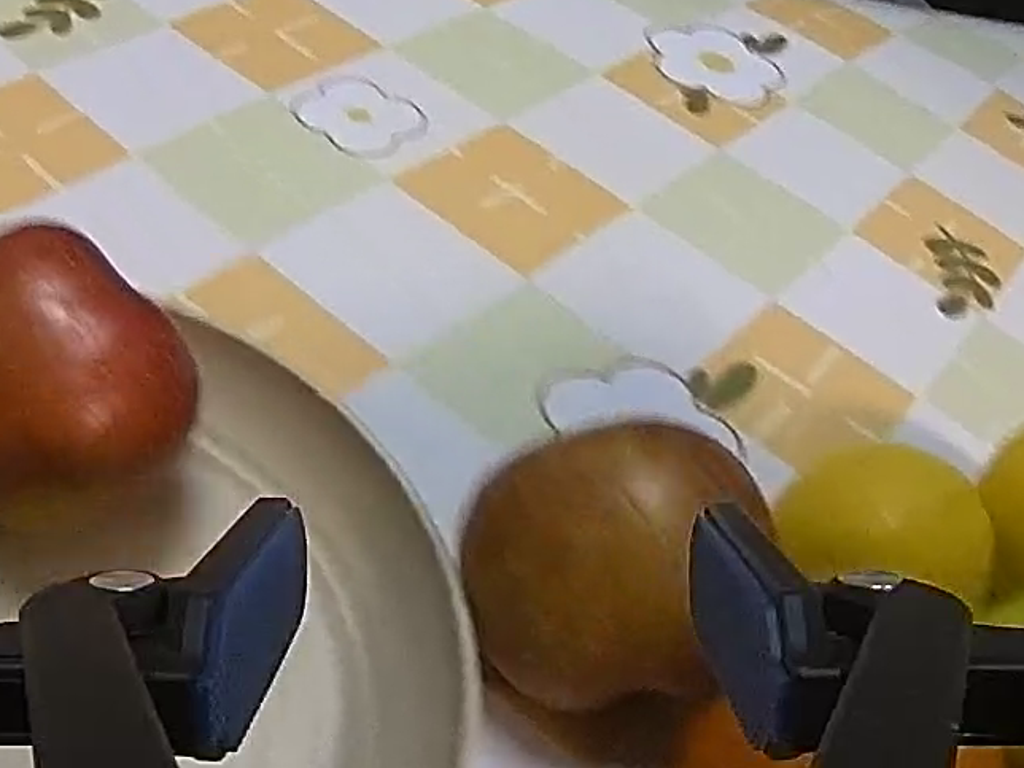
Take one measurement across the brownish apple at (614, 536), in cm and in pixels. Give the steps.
Actual size ≈ 5.5 cm
Edges: (601, 425), (635, 698)
Size in pixels = √((635 - 601)² + (698 - 425)²) = 275 px
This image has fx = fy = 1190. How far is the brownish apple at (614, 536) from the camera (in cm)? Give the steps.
Depth = focal length · actual size / size in pixels = 1190 · 5.5 / 275 = 23.8 cm
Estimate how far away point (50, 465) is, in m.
0.214
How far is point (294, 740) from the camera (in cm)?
22.2
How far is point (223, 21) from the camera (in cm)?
41.3
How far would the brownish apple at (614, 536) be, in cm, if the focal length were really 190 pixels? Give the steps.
Depth = focal length · actual size / size in pixels = 190 · 5.5 / 275 = 3.8 cm
